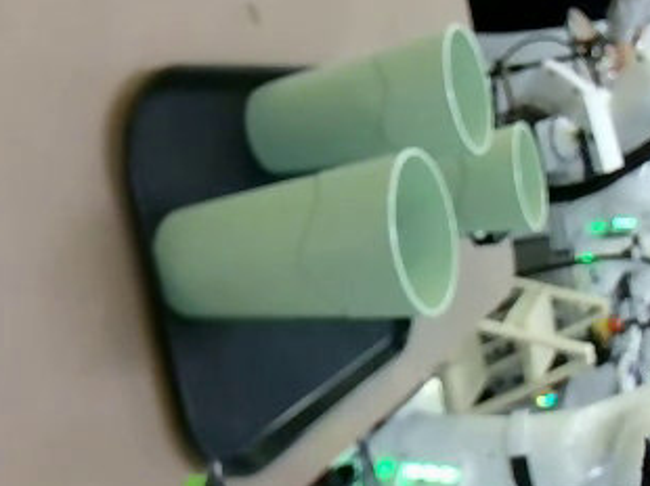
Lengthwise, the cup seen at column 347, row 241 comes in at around 6.7 inches.
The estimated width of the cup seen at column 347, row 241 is 2.9 inches.
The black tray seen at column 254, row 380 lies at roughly 19.9 inches from the camera.
